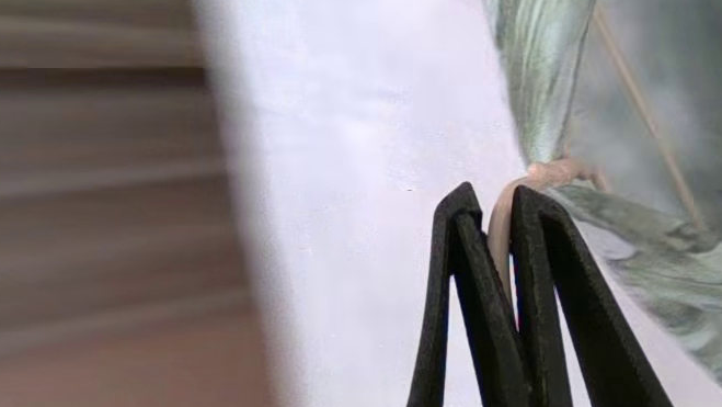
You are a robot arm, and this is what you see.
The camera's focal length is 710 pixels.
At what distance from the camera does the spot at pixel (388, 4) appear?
about 0.63 meters
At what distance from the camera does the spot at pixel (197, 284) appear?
about 1.54 meters
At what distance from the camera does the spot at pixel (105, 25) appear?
about 1.43 meters
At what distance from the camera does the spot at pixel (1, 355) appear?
about 1.30 meters
